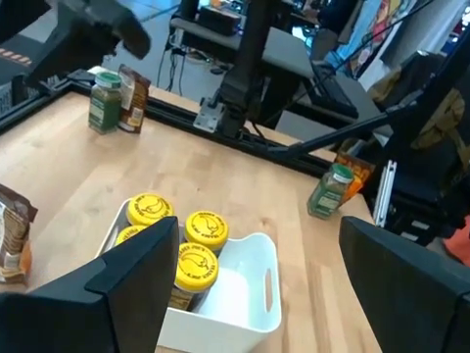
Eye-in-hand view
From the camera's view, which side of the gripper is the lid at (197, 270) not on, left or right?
right
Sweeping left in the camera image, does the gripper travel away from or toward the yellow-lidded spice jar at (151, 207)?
toward
